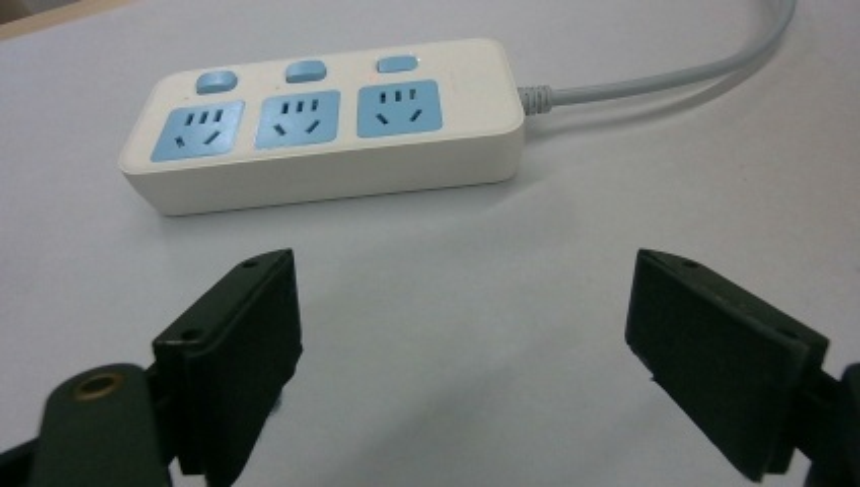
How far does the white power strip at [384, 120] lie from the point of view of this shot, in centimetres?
18.0 cm.
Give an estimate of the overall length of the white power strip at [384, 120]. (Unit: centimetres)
around 16.3 cm
